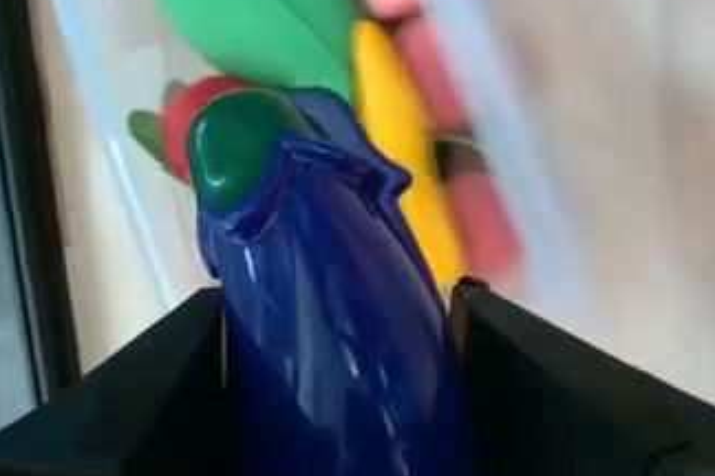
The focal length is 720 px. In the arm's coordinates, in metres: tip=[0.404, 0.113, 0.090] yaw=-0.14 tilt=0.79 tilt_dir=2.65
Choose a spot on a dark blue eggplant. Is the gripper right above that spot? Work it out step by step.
Dark blue eggplant: at (325, 364)
Where the gripper would land: (574, 238)
Error right in the picture ~ 0.017 m (as if seen from straight overhead; perspective puts the point's pixel left of the landing spot)
Error up in the picture ~ 0.003 m
Picture right, in the arm's axes = (cos(yaw), sin(yaw)) = (cos(-0.14), sin(-0.14)) = (0.990, -0.140)
Picture up, in the arm's axes = (-sin(yaw), cos(yaw)) = (0.140, 0.990)
Move = error right * picture right + error up * picture up = 0.017 * (0.990, -0.140) + 0.003 * (0.140, 0.990) = (0.017, 0.001) m
Target = tip + move = (0.404, 0.113) + (0.017, 0.001) = (0.421, 0.114) m
Length of the move = sqrt(0.017**2 + 0.001**2) = 0.017 m
Lined up (within 0.02 m)? 0.017 < 0.02, so yes
